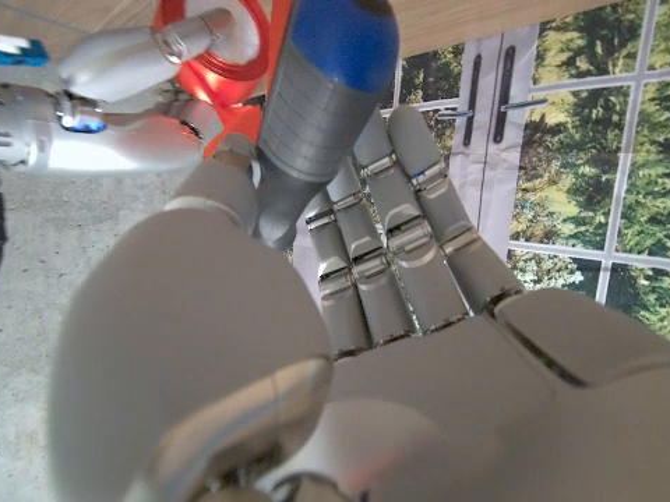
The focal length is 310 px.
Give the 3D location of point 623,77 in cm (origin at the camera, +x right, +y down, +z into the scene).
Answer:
(34.8, -19.2, 35.9)

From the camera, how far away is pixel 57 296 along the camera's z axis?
0.722m

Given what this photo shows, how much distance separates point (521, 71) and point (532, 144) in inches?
3.78

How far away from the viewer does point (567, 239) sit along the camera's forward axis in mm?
400

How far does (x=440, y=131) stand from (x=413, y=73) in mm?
111

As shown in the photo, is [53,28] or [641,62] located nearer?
[641,62]

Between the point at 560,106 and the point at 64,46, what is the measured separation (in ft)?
2.659

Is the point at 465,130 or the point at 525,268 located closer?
the point at 525,268

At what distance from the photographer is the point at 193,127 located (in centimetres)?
27.7

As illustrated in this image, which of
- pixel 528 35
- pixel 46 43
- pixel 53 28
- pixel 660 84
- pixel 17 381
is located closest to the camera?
pixel 660 84

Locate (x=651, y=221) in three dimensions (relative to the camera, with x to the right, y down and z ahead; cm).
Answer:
(37.5, -3.2, 34.8)

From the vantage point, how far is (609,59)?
1.204 ft

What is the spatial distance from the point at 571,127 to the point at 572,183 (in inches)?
2.62

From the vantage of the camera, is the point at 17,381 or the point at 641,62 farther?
the point at 17,381

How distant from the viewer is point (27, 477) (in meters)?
0.718

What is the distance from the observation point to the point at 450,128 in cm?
49.7

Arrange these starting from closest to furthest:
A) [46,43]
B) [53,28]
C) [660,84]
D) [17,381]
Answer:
[660,84] < [53,28] < [46,43] < [17,381]

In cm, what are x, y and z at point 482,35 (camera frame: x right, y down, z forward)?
(21.8, -29.1, 45.2)

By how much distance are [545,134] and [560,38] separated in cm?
11.2

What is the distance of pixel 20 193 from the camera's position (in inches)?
26.04

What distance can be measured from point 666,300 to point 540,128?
0.800 feet

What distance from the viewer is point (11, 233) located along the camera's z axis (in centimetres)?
65.9

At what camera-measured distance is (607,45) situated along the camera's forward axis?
0.367 meters
